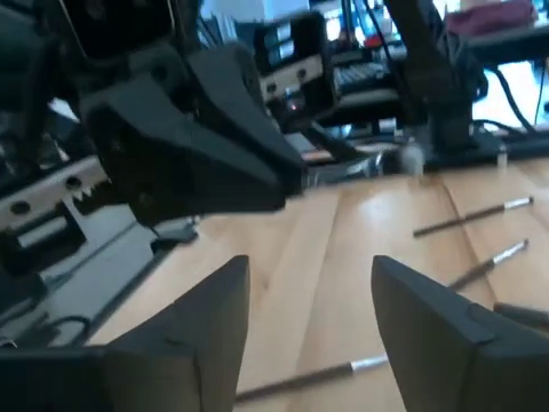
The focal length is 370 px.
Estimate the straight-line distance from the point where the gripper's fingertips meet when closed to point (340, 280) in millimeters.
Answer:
234

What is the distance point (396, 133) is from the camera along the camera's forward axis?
682 millimetres

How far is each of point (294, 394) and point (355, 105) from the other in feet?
2.423

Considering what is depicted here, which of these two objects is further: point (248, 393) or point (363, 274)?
point (363, 274)

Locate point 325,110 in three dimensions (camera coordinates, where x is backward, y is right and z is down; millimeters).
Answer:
(-213, 29, -55)

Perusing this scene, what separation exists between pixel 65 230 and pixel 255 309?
0.640ft

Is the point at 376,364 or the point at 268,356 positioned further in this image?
the point at 268,356

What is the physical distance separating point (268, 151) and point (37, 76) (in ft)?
0.425

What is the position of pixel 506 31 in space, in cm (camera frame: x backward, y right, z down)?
(-79.5, 50.2, -37.8)

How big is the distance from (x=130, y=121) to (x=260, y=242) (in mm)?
319

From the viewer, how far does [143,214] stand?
5.89 inches

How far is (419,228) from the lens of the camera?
39.0 cm

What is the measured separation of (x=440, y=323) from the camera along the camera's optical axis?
0.070 metres

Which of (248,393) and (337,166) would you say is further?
(337,166)

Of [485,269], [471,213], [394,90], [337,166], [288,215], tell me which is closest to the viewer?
[485,269]

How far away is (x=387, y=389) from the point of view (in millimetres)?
221

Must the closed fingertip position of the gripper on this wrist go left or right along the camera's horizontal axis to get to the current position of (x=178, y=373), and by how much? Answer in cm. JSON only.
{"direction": "left", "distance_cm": 2.5}

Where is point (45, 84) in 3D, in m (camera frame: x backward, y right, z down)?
(-0.175, -0.107, -0.057)

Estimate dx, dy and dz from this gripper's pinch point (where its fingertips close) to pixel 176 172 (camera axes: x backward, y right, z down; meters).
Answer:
(-0.021, -0.046, -0.031)

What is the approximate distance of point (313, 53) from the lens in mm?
193

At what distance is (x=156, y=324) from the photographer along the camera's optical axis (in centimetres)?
6.5

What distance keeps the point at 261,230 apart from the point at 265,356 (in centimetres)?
21.3

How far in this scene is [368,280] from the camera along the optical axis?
1.062ft

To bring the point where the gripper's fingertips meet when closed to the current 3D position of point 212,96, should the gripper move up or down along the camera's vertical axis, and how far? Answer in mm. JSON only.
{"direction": "up", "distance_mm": 61}

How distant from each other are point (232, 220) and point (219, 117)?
386mm

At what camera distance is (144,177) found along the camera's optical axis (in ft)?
0.461

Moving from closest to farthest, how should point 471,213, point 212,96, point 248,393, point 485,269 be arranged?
1. point 212,96
2. point 248,393
3. point 485,269
4. point 471,213
